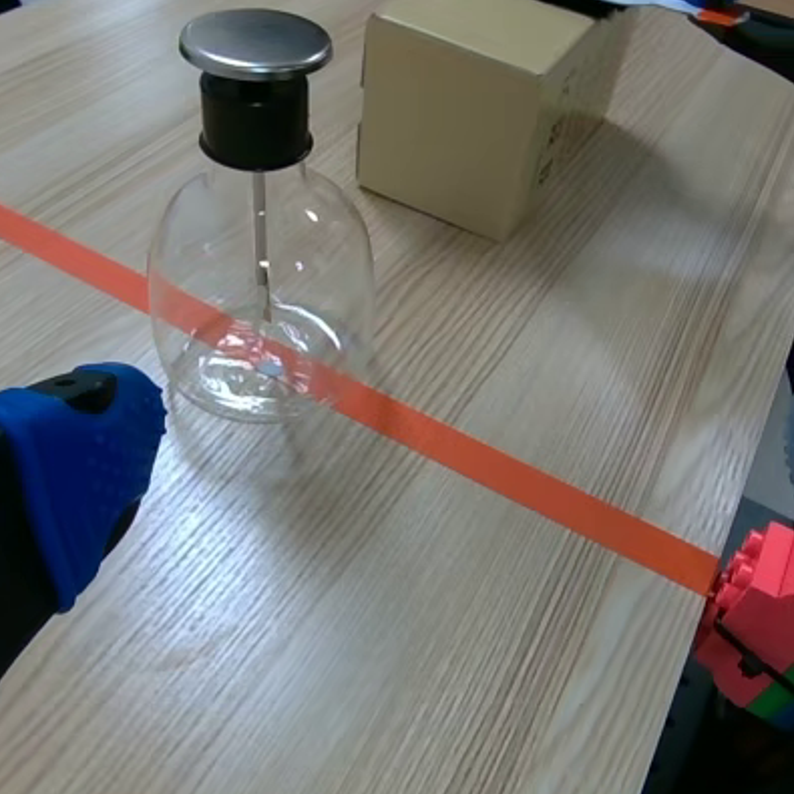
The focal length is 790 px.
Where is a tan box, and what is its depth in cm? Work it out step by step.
Location: (485, 79)
Edges: (388, 196), (538, 2)
Size in pixels = sqrt((538 - 388)^2 + (196 - 2)^2) = 245 px
Real size: about 13.0 cm
Depth = focal length * real size / size in pixels = 790 * 13.0 / 245 = 41.9 cm
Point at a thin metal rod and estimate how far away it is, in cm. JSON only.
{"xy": [258, 177], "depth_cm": 27.8}
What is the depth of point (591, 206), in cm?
47.7
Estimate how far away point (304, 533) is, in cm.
30.8
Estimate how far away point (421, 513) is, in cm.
32.0
